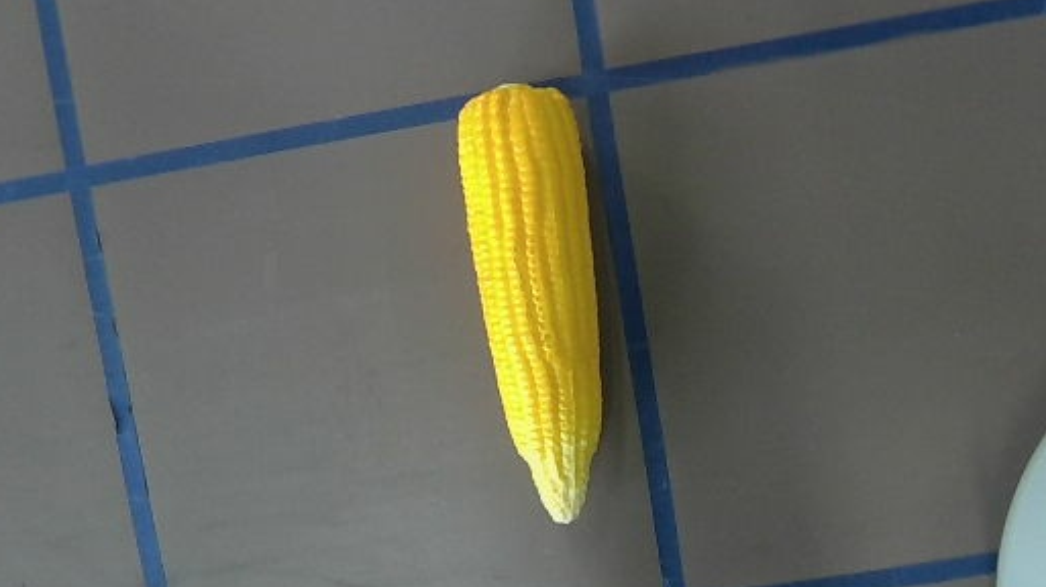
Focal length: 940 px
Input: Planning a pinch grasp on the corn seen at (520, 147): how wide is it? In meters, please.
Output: Somewhere near 0.046 meters.
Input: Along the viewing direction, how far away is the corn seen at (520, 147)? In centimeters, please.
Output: The camera is 37.6 centimeters from the corn seen at (520, 147).
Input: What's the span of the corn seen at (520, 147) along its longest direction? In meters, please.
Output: Approximately 0.182 meters.
